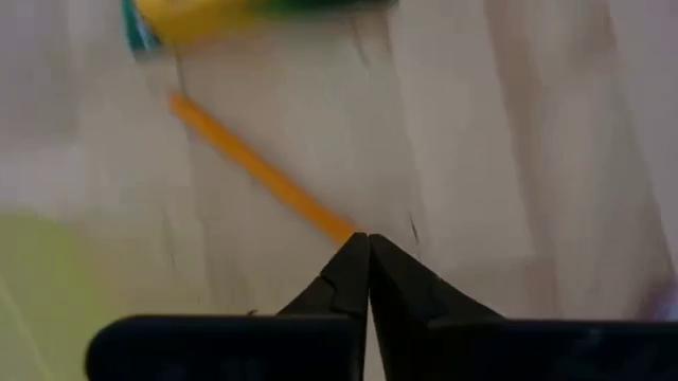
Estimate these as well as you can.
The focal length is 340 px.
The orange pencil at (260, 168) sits 13.8 cm from the camera.
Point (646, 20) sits 13.8 cm from the camera.
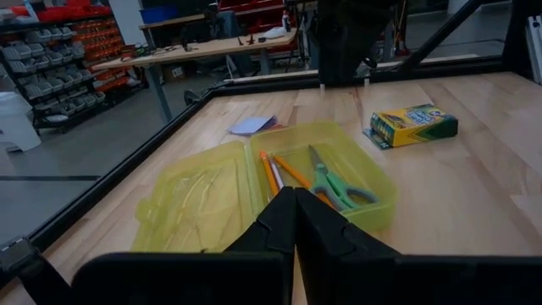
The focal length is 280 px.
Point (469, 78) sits 60.9 cm from the camera.
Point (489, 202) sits 28.8 cm from the camera.
